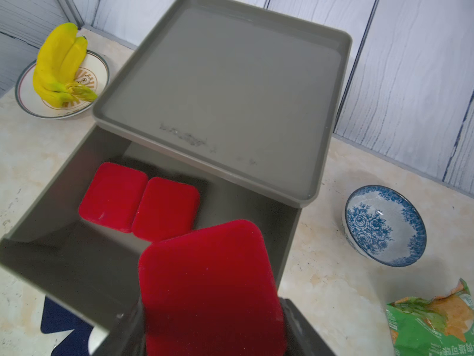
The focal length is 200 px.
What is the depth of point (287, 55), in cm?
19.9
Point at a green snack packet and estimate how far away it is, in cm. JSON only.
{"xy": [434, 328], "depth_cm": 25.4}
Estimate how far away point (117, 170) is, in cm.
20.3
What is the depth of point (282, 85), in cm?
18.5
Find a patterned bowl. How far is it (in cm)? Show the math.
Location: (385, 229)
Edges: (372, 259), (398, 193)
Apparent size = √((398 − 372)² + (259 − 193)²) = 71 px
Physical size ≈ 10.9 cm
Distance from the camera = focal length × physical size / apparent size = 200 × 10.9 / 71 = 30.7 cm
